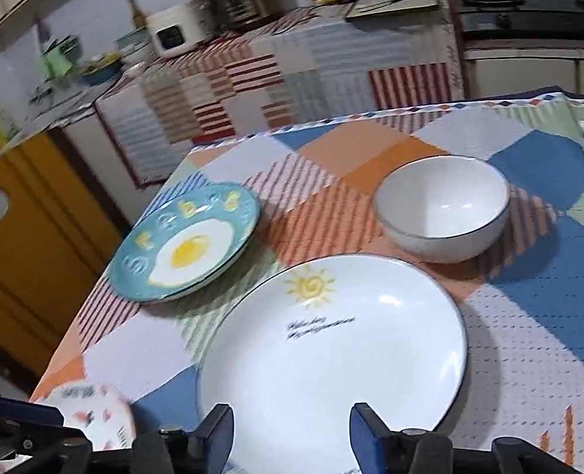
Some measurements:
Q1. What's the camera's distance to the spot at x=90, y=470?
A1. The camera is 2.9 inches from the spot at x=90, y=470.

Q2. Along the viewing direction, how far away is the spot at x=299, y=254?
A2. That's 17.2 inches.

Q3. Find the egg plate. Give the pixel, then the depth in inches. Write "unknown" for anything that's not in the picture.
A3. x=186, y=242, 20.4 inches

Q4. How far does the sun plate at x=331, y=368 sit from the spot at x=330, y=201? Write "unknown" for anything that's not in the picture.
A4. I'd say 8.8 inches.

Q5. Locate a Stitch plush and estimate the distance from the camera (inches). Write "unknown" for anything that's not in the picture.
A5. unknown

